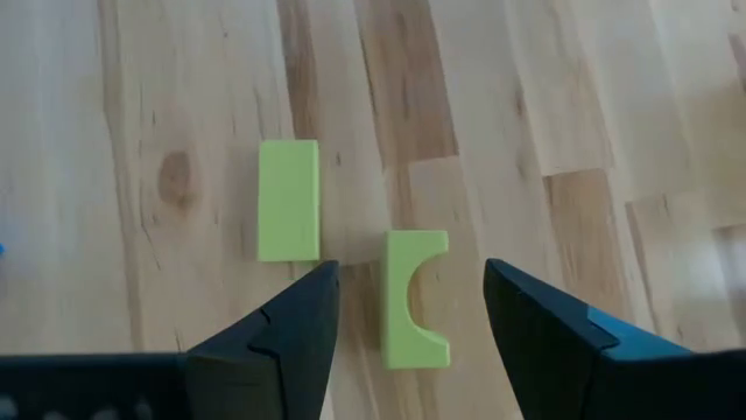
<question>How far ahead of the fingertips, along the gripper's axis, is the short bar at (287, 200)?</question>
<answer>3.2 in more.</answer>
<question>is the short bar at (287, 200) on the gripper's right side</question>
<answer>No.</answer>
